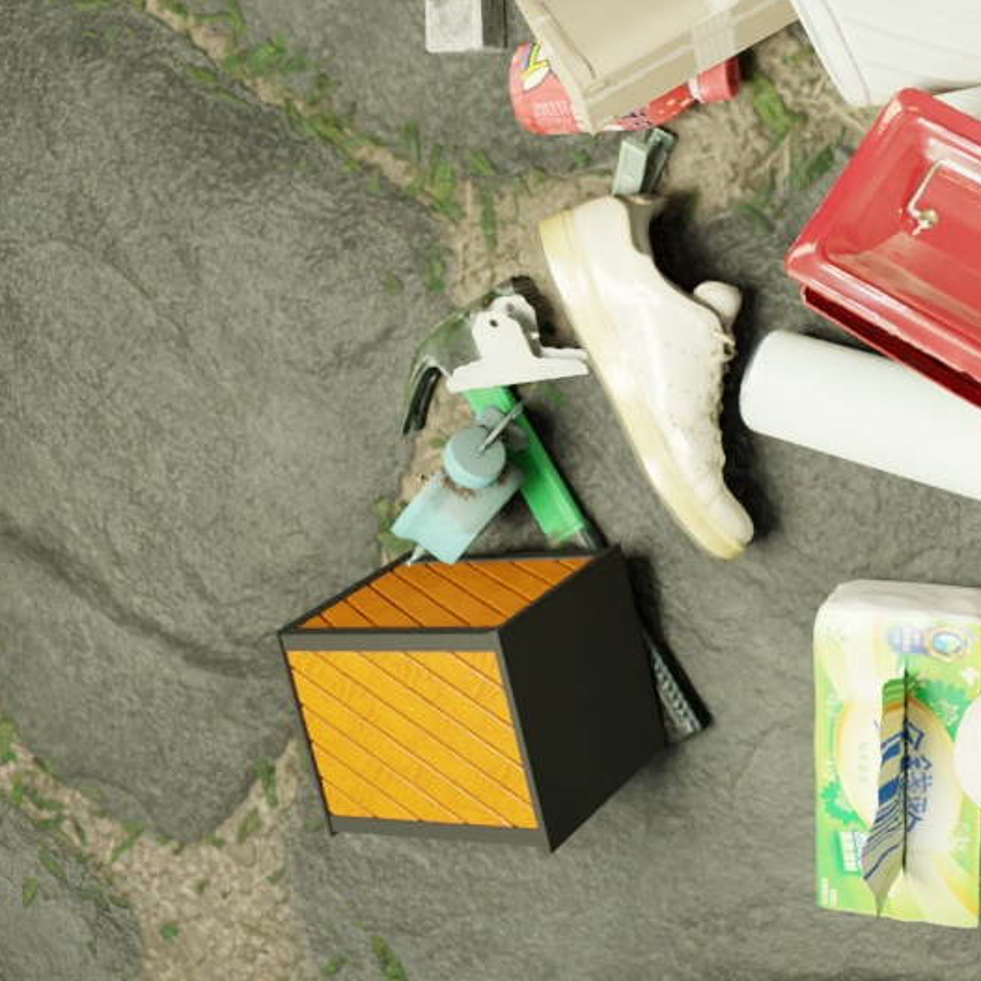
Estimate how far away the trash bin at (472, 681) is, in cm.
108.3
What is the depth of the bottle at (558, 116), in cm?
106.0
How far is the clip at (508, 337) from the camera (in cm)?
110.2
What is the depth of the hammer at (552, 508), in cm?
113.2
